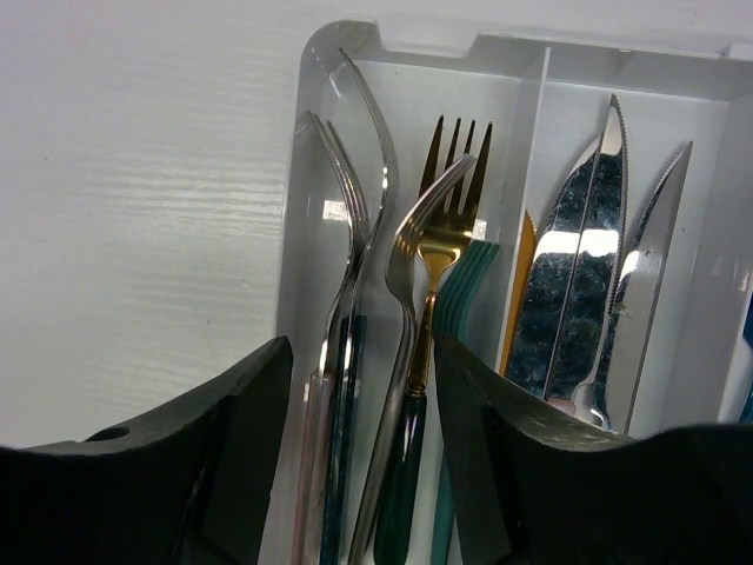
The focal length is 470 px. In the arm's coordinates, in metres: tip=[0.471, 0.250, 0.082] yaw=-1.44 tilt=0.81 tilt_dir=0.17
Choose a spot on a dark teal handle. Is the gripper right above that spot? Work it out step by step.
Dark teal handle: at (398, 491)
Spot straight below the gripper: (369, 327)
Offset right in the image: about 0.011 m
Offset up in the image: about -0.069 m
Image right, in the arm's axes = (cos(yaw), sin(yaw)) = (cos(-1.44), sin(-1.44)) = (0.130, -0.991)
Image up, in the arm's axes = (-sin(yaw), cos(yaw)) = (0.991, 0.130)
Move = offset right * image right + offset up * image up = 0.011 * (0.130, -0.991) + (-0.069) * (0.991, 0.130) = (-0.067, -0.020) m
Target = tip + move = (0.471, 0.250) + (-0.067, -0.020) = (0.404, 0.230) m
Length of the move = sqrt((-0.067)^2 + (-0.020)^2) = 0.070 m
Lined up (within 0.02 m)? 0.070 >= 0.02, so no
